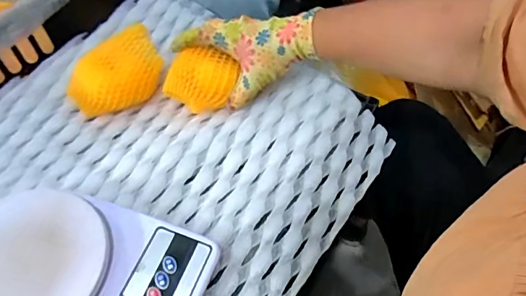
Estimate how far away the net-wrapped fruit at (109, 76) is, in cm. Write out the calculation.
Endpoints: (72, 99), (158, 51)
Physical span ≈ 11.4 cm
Apparent span = sqrt((158 - 72)^2 + (99 - 51)^2) = 98 px
Focal length ≈ 420 px
Depth = focal length * physical span / apparent span = 420 * 11.4 / 98 = 48.9 cm
